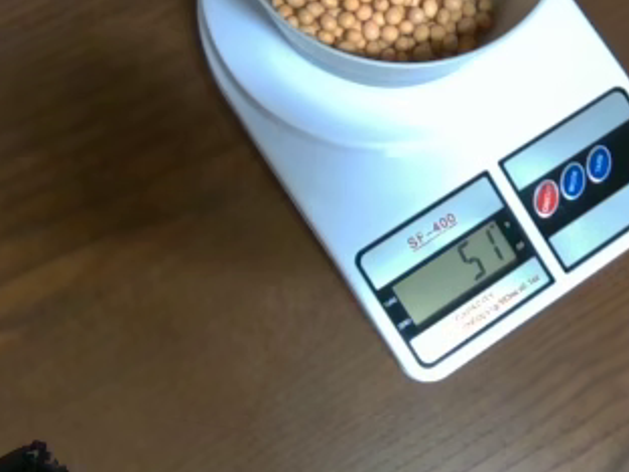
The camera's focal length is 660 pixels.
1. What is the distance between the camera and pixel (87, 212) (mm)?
288
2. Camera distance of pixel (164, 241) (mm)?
286
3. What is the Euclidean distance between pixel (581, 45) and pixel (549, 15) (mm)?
19
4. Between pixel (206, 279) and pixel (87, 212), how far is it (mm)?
58
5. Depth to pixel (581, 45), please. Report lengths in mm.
278
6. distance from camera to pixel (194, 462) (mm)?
268
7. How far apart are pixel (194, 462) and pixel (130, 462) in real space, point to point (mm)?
26
